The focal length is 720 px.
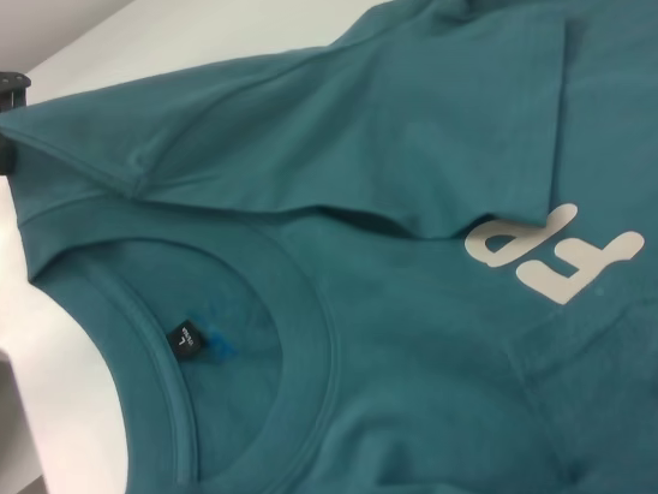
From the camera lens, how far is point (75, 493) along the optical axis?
353 millimetres

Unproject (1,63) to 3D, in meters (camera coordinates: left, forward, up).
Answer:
(0.359, 0.809, 0.202)

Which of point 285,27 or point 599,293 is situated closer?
point 599,293

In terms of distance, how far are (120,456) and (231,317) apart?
8.7 centimetres

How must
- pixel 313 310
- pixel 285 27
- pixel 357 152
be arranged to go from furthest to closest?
pixel 285 27, pixel 357 152, pixel 313 310

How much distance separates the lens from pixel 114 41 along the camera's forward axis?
2.501 ft

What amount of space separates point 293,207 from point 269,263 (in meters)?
0.036

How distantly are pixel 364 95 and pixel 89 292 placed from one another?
20.7cm

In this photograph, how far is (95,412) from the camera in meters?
0.386

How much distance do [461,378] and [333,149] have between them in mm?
180

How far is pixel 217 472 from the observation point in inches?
12.66

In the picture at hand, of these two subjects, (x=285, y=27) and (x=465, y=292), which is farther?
(x=285, y=27)

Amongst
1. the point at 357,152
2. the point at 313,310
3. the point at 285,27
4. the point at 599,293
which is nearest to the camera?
the point at 599,293

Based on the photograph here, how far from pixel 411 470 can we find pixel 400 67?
28.2 cm

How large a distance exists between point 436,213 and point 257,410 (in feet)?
0.441

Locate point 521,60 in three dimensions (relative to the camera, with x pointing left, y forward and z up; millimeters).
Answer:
(-114, 437, 110)

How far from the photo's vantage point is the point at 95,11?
32.71 inches

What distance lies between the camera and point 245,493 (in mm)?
305

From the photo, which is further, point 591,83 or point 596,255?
point 591,83

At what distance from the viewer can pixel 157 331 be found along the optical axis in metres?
0.391

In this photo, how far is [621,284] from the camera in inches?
12.11

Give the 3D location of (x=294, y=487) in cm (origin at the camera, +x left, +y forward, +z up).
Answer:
(1.4, 29.8, -9.9)

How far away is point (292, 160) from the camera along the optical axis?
1.422ft
